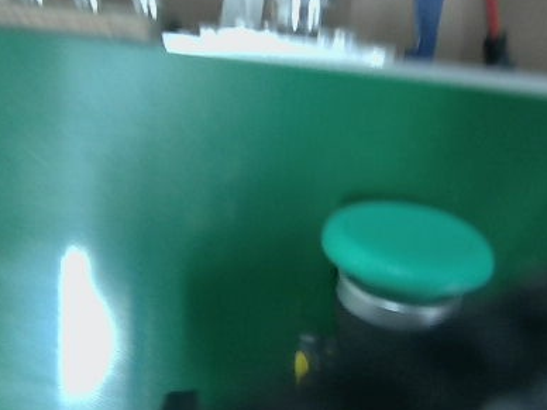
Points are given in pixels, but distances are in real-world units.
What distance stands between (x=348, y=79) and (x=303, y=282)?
0.054 meters

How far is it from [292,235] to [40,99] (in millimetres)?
70

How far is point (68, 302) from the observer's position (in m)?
0.175

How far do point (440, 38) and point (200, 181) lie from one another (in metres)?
0.107

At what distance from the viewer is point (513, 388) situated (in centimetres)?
12.7

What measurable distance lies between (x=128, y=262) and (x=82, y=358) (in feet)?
0.104

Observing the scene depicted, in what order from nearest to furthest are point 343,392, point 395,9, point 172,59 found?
point 343,392 < point 172,59 < point 395,9

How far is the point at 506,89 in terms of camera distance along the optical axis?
0.153 m

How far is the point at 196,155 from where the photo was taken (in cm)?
16.1

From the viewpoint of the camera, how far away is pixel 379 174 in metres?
0.160

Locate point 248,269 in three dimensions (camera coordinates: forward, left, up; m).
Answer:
(0.170, 0.006, -0.017)

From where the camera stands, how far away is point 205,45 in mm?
153

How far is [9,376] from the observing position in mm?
182

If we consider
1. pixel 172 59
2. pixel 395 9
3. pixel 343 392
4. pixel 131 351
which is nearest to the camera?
pixel 343 392

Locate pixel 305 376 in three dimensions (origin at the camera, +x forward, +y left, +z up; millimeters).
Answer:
(132, -6, -34)

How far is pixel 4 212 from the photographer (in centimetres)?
16.8

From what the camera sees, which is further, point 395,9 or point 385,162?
point 395,9

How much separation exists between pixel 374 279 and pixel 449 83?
0.165 feet

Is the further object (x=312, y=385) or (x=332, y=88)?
(x=332, y=88)

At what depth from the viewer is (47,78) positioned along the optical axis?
0.157 metres

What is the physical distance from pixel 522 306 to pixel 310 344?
0.188ft

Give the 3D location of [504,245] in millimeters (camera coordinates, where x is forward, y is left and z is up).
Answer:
(164, -58, -10)
